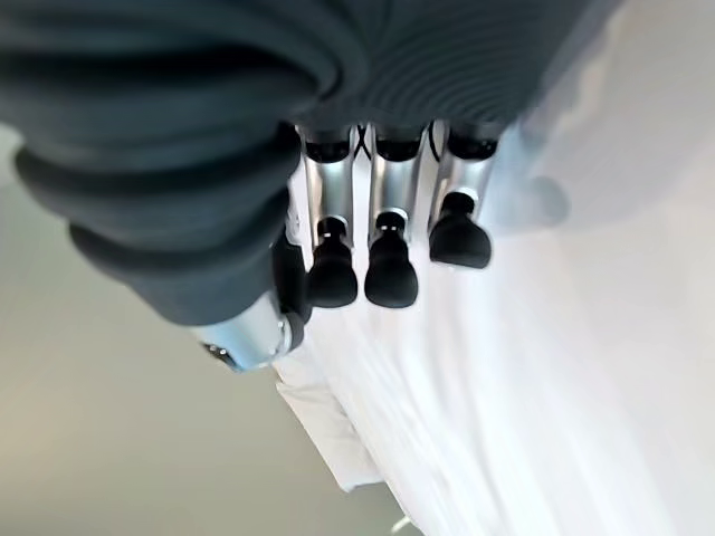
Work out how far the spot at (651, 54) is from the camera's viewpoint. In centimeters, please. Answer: 7.5 cm.
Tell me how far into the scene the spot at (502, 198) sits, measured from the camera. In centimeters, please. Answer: 12.8 cm.
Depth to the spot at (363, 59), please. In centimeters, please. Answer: 5.9 cm.
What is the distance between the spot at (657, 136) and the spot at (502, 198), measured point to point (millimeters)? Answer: 49 mm.
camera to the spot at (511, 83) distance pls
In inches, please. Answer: 2.9 in.
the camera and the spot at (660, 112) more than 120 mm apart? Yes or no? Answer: No.
